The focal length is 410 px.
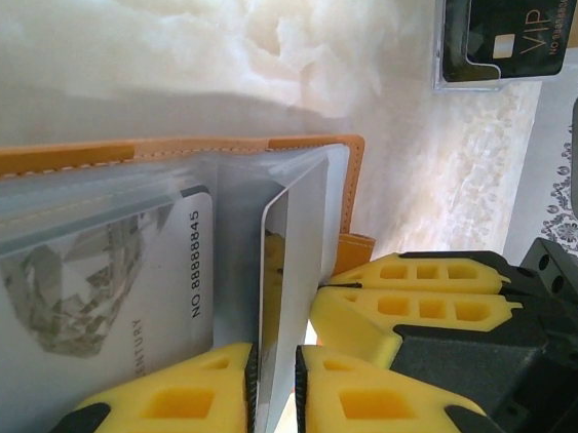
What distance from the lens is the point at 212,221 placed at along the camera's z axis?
0.092 m

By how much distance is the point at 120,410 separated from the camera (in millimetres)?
61

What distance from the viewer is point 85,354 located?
67 millimetres

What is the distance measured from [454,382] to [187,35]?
11.5 centimetres

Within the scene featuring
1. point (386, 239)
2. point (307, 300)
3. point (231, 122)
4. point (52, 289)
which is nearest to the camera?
point (52, 289)

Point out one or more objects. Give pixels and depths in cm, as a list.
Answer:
- grey credit card (296, 264): 11.5 cm
- black VIP card (506, 17): 19.0 cm

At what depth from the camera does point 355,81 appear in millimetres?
152

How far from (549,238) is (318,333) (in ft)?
1.961

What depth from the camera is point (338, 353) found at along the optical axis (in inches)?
3.30

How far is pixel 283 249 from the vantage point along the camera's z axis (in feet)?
0.343

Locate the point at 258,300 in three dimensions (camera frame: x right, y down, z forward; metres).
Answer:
(-0.008, 0.021, 0.101)

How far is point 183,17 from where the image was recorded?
3.44 inches

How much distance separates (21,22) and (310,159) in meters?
0.079

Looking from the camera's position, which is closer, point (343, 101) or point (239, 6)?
point (239, 6)

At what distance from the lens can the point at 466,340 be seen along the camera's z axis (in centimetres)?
11.1

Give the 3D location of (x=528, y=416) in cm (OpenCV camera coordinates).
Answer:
(7.1, 5.9, 12.2)

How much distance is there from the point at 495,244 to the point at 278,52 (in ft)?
1.619
